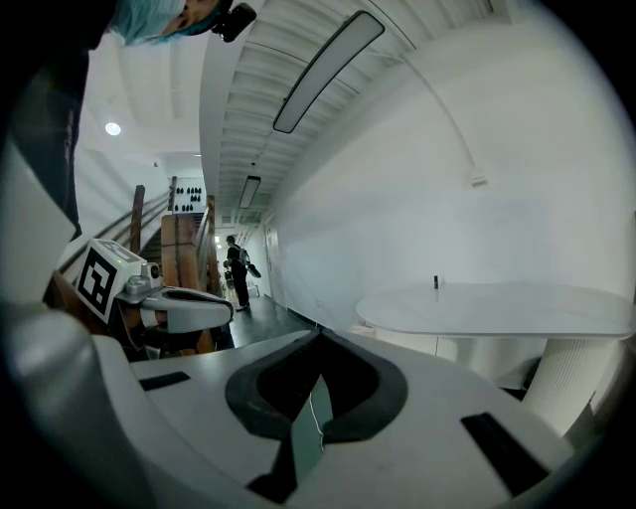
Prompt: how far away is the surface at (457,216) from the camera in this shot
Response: ~0.65 metres

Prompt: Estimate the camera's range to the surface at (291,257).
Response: ~2.41 metres

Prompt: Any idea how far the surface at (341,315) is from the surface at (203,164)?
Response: ~2.43 metres

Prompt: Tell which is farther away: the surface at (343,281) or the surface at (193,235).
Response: The surface at (343,281)

